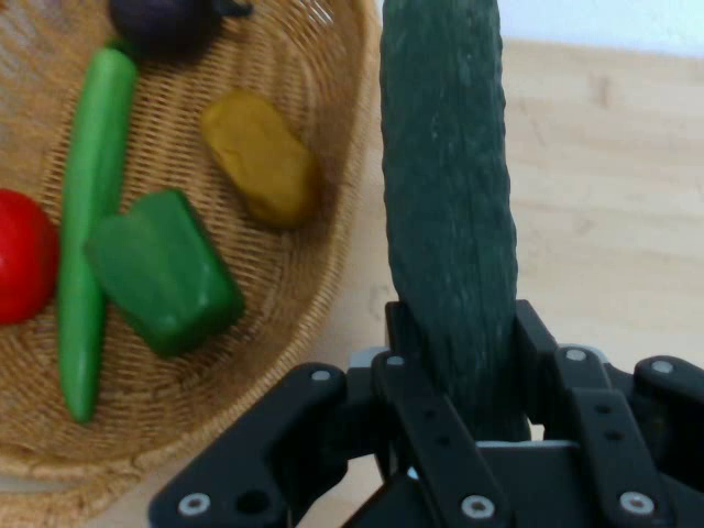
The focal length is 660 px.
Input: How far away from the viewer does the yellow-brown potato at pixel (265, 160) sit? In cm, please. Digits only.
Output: 37
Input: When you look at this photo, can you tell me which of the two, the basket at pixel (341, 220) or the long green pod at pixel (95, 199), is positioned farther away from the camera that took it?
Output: long green pod
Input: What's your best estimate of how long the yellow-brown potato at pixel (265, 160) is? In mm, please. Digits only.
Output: 90
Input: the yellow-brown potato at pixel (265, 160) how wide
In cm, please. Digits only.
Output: 4
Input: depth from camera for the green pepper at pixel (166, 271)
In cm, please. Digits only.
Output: 35
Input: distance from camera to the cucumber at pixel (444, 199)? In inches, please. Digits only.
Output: 7
